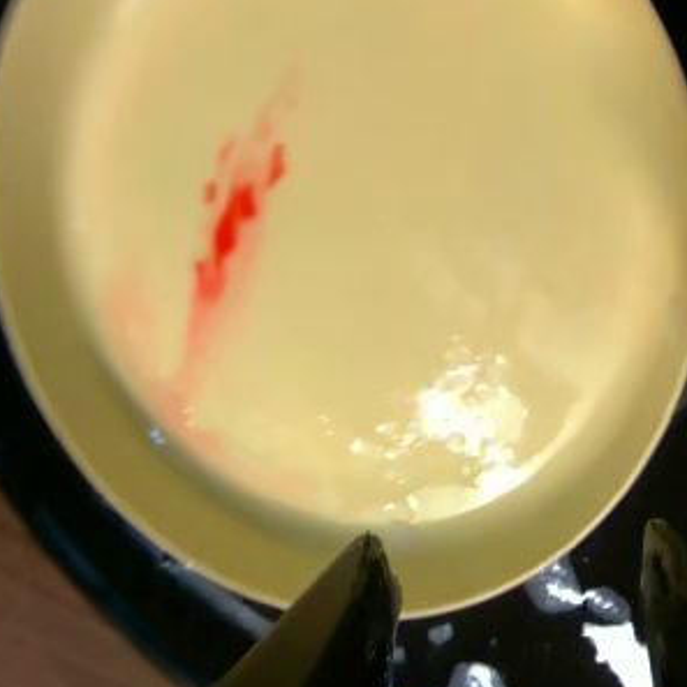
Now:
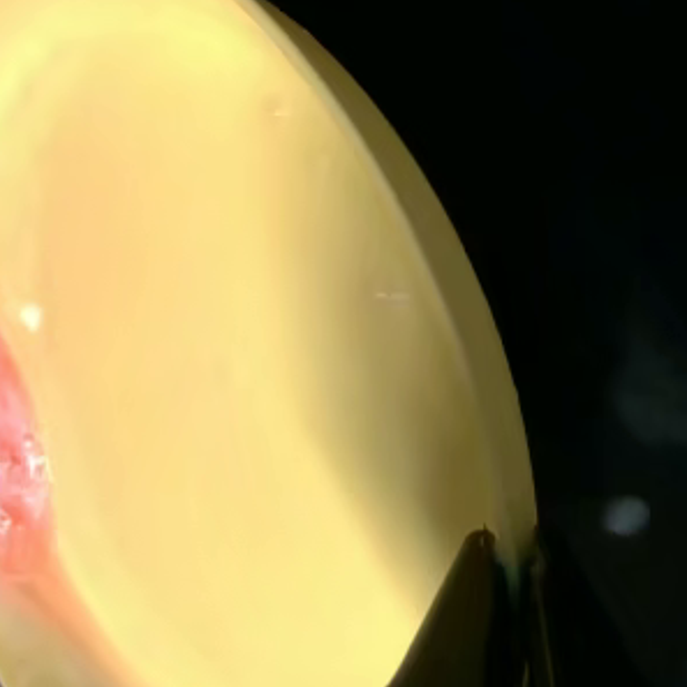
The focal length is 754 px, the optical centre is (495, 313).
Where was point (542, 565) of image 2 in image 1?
on the gripper
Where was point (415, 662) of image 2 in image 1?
on the gripper
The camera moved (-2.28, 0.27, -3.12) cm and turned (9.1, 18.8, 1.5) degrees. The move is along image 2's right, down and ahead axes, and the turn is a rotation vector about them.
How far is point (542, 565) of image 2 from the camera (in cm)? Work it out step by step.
Same point in image 1: it moves with the camera, so can't triangulate
Depth ≈ 8.0 cm
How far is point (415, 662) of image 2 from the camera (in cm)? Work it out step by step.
Same point in image 1: it moves with the camera, so can't triangulate
Depth ≈ 6.3 cm
